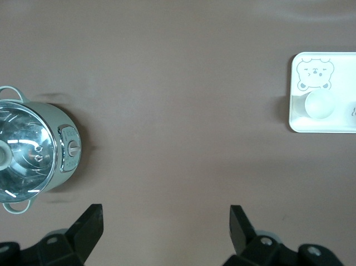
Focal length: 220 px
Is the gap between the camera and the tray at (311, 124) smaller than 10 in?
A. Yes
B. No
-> B
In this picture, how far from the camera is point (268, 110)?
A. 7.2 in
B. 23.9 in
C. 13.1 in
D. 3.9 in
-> B
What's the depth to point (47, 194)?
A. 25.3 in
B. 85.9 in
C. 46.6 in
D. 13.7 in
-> A
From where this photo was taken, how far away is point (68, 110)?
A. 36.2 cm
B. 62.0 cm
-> B
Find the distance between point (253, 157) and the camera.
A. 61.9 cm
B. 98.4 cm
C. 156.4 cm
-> A
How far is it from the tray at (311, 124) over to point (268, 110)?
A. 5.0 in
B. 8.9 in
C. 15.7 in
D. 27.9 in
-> A
